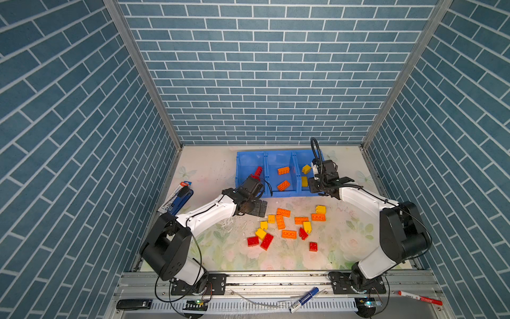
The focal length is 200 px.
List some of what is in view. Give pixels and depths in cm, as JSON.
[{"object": "aluminium base rail", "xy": [248, 295], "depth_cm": 73.9}, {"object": "red lego brick small lone", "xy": [313, 246], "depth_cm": 83.6}]
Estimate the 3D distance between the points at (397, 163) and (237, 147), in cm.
88.6
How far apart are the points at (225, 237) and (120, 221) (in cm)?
41.7
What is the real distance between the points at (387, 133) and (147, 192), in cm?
128.6
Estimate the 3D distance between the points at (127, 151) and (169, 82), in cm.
39.2
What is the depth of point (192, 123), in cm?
115.2
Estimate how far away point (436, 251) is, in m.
0.770
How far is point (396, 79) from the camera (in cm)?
94.4
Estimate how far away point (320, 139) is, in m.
1.250
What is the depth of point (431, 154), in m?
0.775
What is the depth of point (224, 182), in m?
1.064
